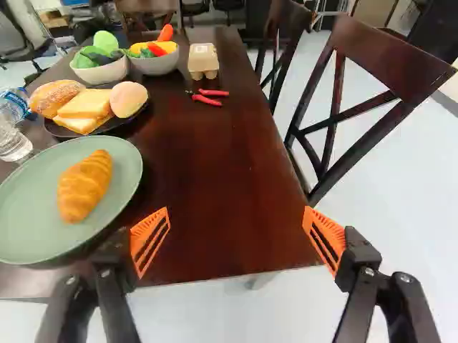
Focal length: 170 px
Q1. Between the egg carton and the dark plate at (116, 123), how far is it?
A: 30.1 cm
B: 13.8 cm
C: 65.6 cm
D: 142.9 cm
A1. A

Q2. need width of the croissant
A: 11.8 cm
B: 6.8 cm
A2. B

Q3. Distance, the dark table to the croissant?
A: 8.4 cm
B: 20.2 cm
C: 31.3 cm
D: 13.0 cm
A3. B

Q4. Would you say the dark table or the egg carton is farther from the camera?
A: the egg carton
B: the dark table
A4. A

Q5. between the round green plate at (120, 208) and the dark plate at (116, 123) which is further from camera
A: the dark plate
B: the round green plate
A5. A

